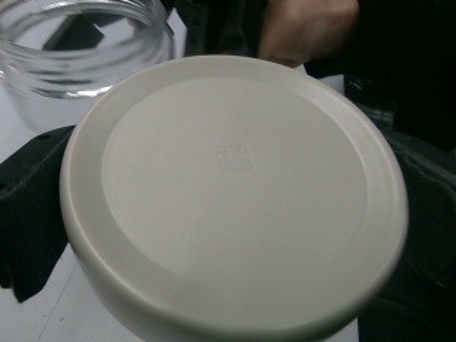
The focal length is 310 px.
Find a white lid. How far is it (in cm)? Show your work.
Location: (232, 193)
Edge pixels: (60, 198), (406, 198)
Apparent size = 406 - 60 = 346 px
Physical size ≈ 8.0 cm
Distance from the camera = focal length · physical size / apparent size = 310 · 8.0 / 346 = 7.2 cm
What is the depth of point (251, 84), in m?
0.093
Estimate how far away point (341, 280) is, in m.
0.062
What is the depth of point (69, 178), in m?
0.072
